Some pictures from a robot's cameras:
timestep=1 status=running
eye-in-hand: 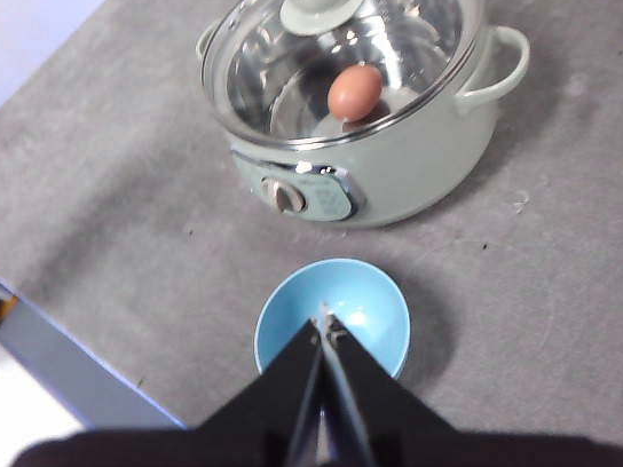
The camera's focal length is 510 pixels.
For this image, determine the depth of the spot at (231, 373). 0.454 m
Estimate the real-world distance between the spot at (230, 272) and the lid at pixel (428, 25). 0.300 m
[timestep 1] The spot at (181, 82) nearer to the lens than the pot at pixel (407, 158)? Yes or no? No
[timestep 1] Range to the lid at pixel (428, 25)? 0.474 m
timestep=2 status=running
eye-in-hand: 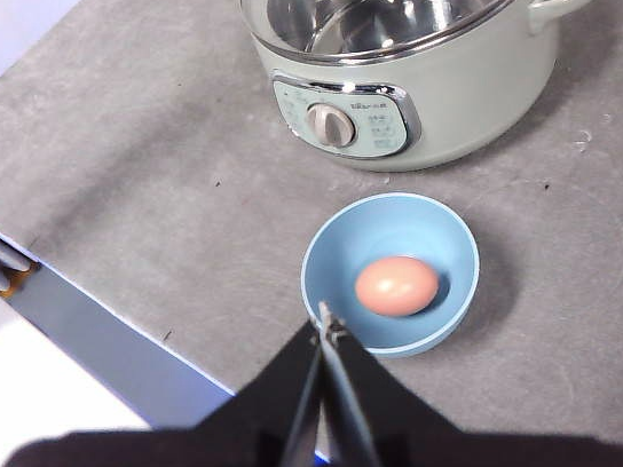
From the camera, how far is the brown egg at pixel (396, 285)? 0.348 m
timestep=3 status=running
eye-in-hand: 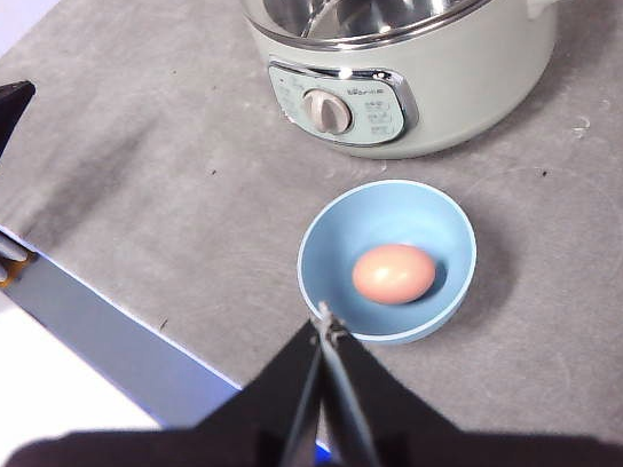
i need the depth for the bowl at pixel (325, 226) 0.381 m
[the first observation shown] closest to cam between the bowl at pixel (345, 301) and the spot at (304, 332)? The spot at (304, 332)
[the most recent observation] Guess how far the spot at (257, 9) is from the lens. 0.405 m
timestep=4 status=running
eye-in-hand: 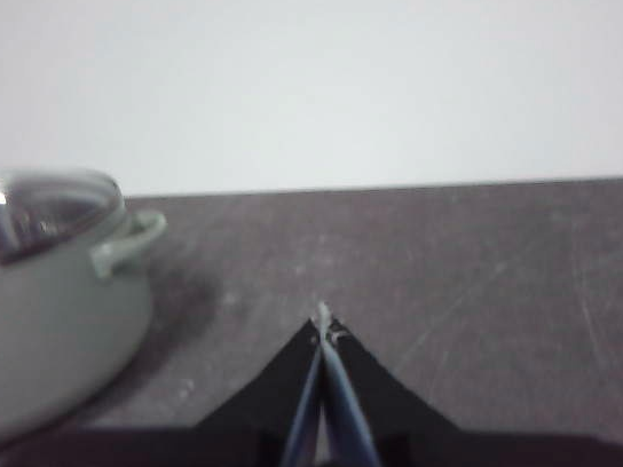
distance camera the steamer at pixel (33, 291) 0.325 m
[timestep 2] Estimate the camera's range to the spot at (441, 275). 0.371 m
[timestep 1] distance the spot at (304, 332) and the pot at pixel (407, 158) 0.287 m
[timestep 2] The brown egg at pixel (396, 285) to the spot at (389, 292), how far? 0.007 m
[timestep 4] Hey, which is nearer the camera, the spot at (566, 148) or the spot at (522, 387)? The spot at (522, 387)
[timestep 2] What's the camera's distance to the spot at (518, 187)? 0.407 m
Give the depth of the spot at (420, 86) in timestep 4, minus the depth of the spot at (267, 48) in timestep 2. 0.336 m
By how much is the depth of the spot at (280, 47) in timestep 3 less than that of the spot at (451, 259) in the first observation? 0.066 m
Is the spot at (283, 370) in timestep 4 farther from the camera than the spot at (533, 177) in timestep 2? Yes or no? No
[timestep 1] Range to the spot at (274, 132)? 0.507 m
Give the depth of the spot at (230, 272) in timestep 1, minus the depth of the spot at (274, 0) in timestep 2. 0.070 m
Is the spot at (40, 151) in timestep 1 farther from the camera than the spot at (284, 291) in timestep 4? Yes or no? Yes
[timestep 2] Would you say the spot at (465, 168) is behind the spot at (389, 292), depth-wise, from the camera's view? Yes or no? Yes
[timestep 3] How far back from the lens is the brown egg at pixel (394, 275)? 0.345 m
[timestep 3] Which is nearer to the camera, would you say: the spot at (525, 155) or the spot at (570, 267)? The spot at (570, 267)
